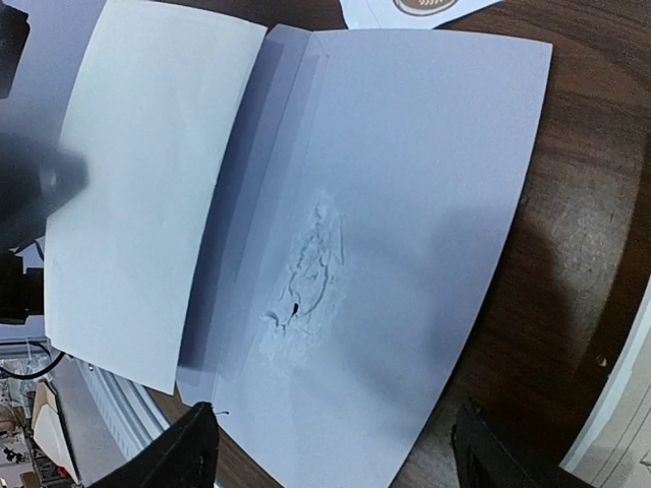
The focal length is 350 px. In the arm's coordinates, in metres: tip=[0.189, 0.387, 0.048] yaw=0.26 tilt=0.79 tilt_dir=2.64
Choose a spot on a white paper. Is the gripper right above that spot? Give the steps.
White paper: at (362, 14)
Where the gripper would land: (388, 395)
Offset right in the image ≈ -0.001 m
Offset up in the image ≈ 0.161 m
Image right, in the arm's axes = (cos(yaw), sin(yaw)) = (cos(0.26), sin(0.26)) = (0.966, 0.257)
Image up, in the arm's axes = (-sin(yaw), cos(yaw)) = (-0.257, 0.966)
Move = offset right * image right + offset up * image up = -0.001 * (0.966, 0.257) + 0.161 * (-0.257, 0.966) = (-0.042, 0.155) m
New position = tip + move = (0.189, 0.387) + (-0.042, 0.155) = (0.147, 0.542) m
Distance to move = sqrt((-0.042)^2 + 0.155^2) = 0.161 m
Lined up (within 0.02 m)? 0.161 >= 0.02, so no
